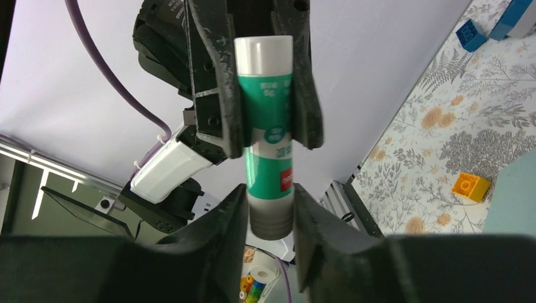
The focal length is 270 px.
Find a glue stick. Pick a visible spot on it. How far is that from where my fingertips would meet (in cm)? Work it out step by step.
Where the fingertips would meet: pixel (269, 188), depth ≈ 14.9 cm
Glue stick: pixel (263, 52), depth ≈ 9.0 cm
Forward = object depth - fingertip depth = 9.0 - 14.9 = -5.9 cm
Right of the fingertips ≈ -0.2 cm
Down from the fingertips ≈ -5.2 cm
Distance = sqrt(forward^2 + right^2 + down^2) = sqrt((-5.9)^2 + (-0.2)^2 + (-5.2)^2) = 7.9 cm
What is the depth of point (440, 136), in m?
0.485
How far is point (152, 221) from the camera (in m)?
0.453
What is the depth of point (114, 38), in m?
0.648
